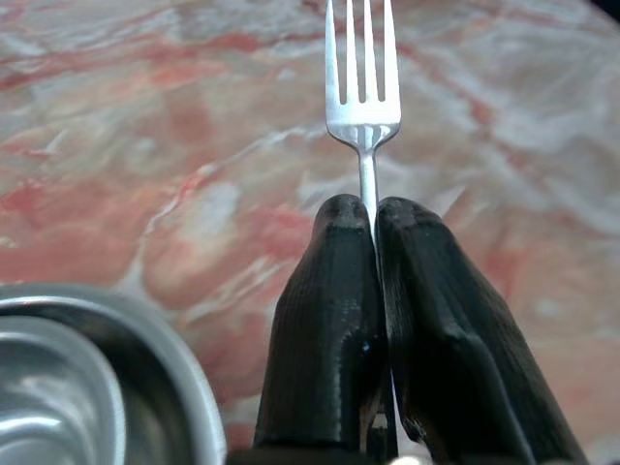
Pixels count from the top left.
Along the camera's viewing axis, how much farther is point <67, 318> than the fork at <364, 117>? Approximately 0.024m.
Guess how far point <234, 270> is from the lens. 0.207m from the camera.
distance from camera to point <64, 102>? I'd say 0.350m.
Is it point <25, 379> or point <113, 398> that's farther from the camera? Point <25, 379> is farther.
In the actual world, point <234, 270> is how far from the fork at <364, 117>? Around 0.119m, point to point.
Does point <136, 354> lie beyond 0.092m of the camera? Yes.
